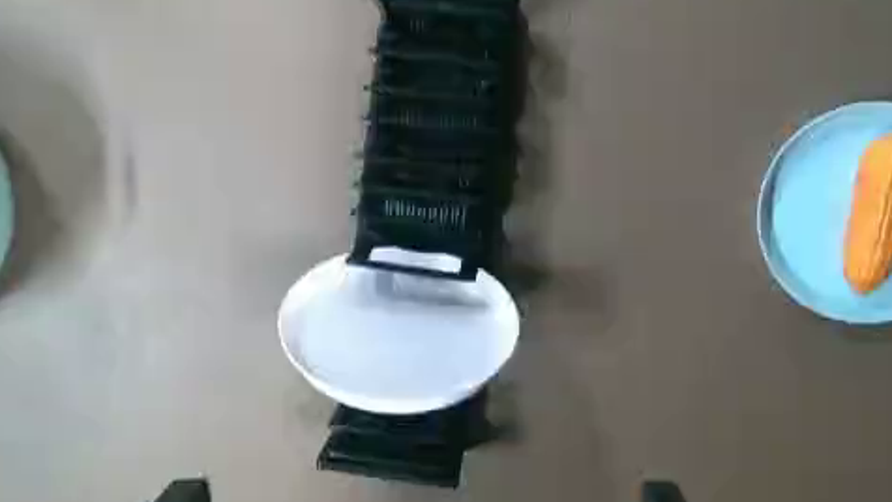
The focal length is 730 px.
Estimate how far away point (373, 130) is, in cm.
60.3
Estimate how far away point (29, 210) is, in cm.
67.1
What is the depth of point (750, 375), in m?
0.641
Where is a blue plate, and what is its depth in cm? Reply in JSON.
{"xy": [802, 210], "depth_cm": 61.8}
